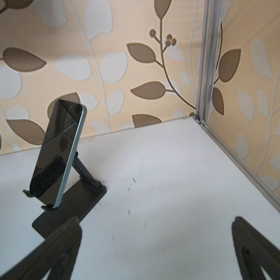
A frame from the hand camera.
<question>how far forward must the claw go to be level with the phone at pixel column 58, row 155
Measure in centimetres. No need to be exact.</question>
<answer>That'd be 14 cm.</answer>
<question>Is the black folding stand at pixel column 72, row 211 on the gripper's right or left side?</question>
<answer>Should be left.</answer>
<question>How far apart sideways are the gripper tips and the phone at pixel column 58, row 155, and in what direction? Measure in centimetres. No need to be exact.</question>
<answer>Roughly 14 cm to the left for the phone at pixel column 58, row 155.</answer>
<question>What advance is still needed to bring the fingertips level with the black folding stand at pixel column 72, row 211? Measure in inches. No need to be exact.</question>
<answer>Looks like 5 in.</answer>
